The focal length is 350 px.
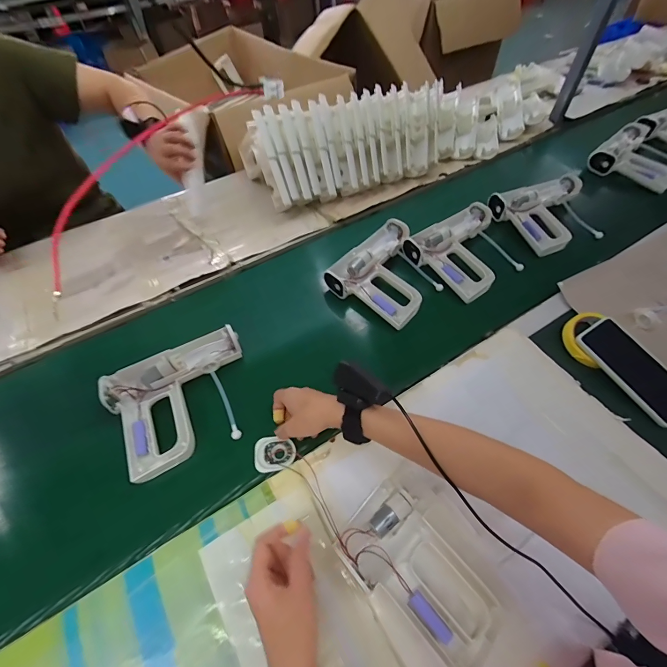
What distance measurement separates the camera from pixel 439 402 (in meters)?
0.551

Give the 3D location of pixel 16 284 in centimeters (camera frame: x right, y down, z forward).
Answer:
(-66.6, -10.3, 72.7)

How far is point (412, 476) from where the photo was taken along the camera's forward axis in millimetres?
450

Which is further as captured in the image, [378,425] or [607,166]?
[607,166]

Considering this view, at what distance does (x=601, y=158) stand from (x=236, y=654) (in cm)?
124.3

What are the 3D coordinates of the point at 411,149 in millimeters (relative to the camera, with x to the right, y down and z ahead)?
(208, -487, 918)

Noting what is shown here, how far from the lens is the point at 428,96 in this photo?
886 millimetres

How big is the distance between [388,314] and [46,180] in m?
0.872

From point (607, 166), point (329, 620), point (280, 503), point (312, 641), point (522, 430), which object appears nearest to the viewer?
point (312, 641)

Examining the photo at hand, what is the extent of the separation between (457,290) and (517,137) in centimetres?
73.2

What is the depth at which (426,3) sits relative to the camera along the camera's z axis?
1.705m

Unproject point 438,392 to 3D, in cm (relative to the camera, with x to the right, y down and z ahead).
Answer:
(16.8, 9.5, 55.6)

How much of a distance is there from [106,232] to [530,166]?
1.249 meters

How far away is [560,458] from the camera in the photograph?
0.493m

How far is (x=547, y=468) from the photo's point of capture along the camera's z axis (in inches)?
12.60

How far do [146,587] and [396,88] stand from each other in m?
1.100

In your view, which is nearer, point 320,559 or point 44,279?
point 320,559

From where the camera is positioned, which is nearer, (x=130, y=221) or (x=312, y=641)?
(x=312, y=641)

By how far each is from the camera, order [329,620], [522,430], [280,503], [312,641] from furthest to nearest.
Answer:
1. [522,430]
2. [280,503]
3. [329,620]
4. [312,641]

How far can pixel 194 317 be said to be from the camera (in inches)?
28.41

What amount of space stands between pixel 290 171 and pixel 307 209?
0.093 m

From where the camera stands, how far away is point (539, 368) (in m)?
0.555

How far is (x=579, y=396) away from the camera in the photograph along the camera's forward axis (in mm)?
523
